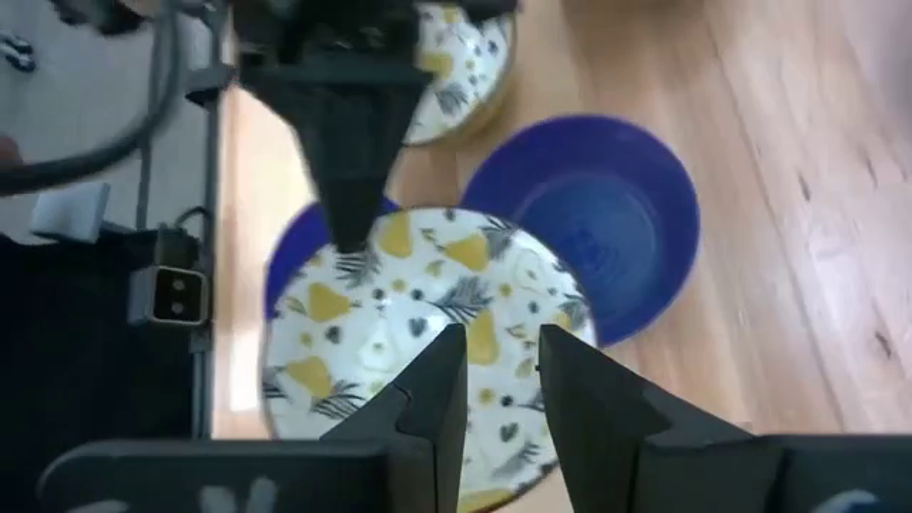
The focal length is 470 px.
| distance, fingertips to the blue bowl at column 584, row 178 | 180 mm. |
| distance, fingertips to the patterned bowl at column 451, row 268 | 89 mm. |
